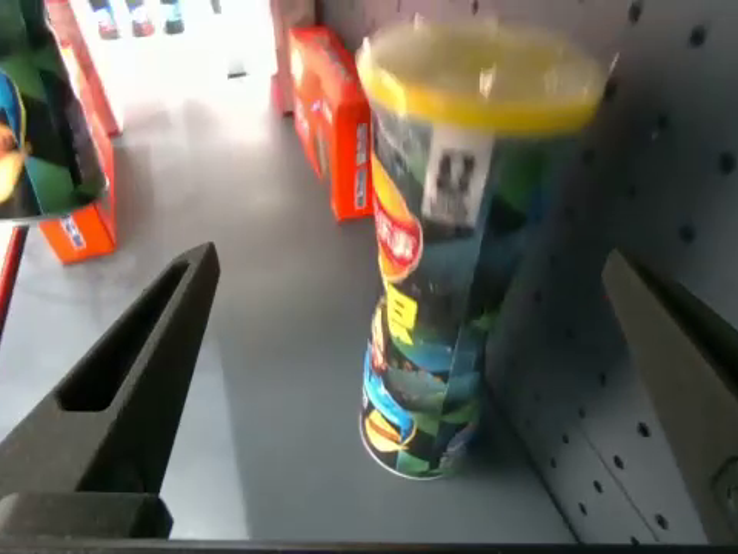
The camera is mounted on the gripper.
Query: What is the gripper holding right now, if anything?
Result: Nothing; its jaws are open
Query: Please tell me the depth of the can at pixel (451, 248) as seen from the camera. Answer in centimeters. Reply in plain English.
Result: Looks like 16.1 centimeters.
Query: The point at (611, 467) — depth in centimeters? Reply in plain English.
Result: 21.6 centimeters from the camera.
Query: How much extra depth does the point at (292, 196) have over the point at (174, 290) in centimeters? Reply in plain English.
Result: 35.8 centimeters.
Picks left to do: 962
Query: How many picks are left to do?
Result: There are 962 picks left to do.
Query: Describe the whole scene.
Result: A tall, colourful cylindrical canister with a yellow lid stands between the open dark jaws of a gripper. Red-orange boxes and part of a similar patterned canister are nearby. Some bottles are visible in the bright background, and a panel dotted with holes runs along the right side.
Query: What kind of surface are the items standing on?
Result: They are standing on a smooth grey shelf-like surface.
